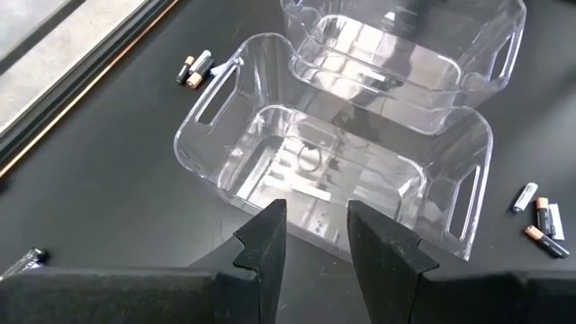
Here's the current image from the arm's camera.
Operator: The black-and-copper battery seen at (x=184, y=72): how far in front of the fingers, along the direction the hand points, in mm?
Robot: Approx. 319 millimetres
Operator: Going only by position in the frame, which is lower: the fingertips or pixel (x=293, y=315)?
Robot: Pixel (x=293, y=315)
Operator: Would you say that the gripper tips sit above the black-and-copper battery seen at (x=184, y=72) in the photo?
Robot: No
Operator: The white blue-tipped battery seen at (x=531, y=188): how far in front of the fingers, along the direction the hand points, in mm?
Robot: Approx. 220 millimetres
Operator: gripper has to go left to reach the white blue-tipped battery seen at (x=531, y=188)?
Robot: No
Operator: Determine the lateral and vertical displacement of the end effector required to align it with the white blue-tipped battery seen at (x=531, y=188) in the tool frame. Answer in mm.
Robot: 278 millimetres to the right and 90 millimetres down
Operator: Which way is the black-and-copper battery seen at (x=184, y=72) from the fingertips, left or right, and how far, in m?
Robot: 0.156 metres to the left
